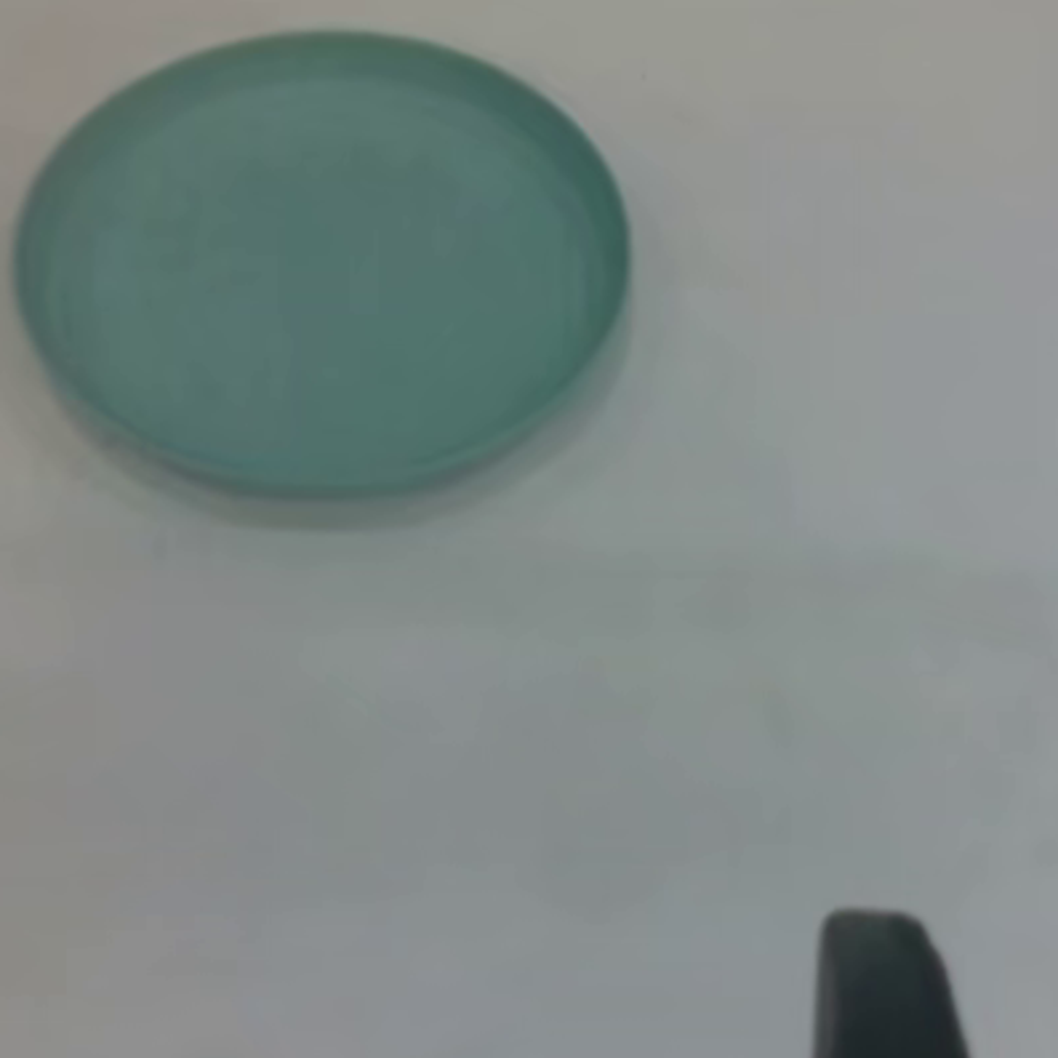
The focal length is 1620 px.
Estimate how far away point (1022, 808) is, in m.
0.479
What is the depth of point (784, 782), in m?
0.478
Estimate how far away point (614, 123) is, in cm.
61.4
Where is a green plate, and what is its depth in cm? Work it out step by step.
Pixel: (321, 265)
Edges: (17, 262), (627, 262)
Size in pixels = 627 - 17 = 610 px
Physical size ~ 20.6 cm
Distance = focal length * physical size / size in pixels = 1620 * 20.6 / 610 = 54.7 cm
